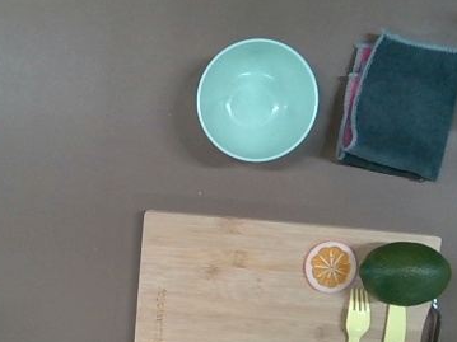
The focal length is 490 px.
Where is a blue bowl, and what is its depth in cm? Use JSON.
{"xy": [259, 97], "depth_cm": 52.7}
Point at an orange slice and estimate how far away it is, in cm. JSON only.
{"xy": [329, 268], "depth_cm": 54.7}
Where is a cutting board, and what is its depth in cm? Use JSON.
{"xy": [233, 324], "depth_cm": 56.4}
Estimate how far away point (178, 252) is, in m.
0.555
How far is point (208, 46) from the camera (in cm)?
53.9
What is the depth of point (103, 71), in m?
0.547
